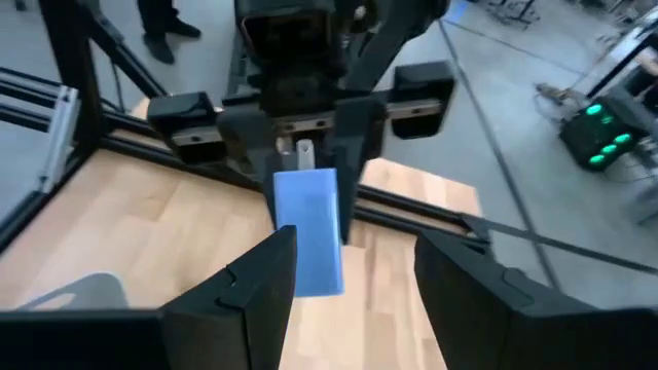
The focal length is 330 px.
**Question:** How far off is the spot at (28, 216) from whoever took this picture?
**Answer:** 17.3 inches

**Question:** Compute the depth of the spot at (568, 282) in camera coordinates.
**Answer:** 75.9 inches

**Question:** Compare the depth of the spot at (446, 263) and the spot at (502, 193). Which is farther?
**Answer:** the spot at (502, 193)

